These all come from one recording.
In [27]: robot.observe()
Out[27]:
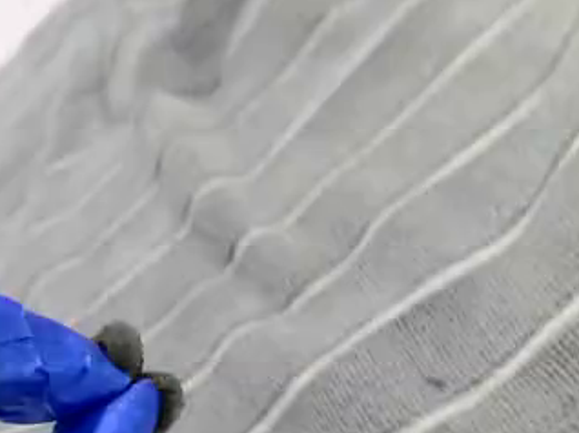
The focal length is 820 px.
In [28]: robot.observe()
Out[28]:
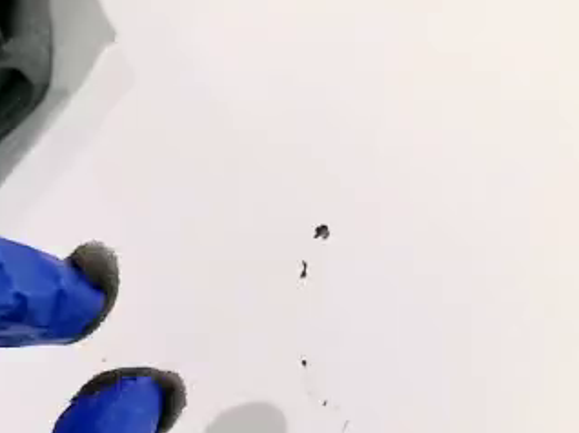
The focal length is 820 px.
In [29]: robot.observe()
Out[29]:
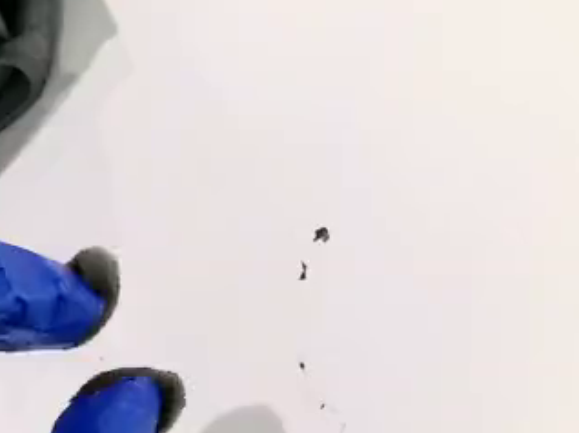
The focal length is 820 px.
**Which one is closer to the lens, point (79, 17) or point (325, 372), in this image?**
point (325, 372)

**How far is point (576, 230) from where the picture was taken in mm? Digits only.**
129

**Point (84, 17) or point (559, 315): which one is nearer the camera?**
point (559, 315)

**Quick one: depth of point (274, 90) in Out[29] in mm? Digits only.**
178

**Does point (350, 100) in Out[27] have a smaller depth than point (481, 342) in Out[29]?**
no

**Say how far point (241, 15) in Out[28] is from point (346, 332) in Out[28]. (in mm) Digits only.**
85

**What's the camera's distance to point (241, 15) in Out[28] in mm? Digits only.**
193

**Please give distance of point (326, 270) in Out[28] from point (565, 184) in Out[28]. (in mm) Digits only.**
43

